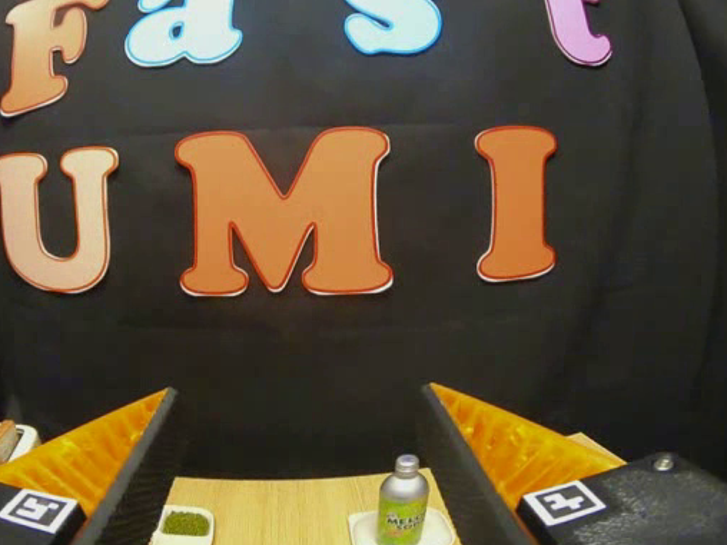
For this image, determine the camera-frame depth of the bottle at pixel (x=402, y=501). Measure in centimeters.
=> Around 51.0 cm
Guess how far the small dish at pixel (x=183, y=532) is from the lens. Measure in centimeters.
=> Around 56.1 cm
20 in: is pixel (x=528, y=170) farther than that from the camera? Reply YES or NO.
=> YES
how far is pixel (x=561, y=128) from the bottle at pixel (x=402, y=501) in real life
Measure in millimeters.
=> Around 748 mm
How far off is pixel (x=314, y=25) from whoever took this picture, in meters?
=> Around 0.717 m
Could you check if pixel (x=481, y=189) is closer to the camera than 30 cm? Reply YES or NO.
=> NO
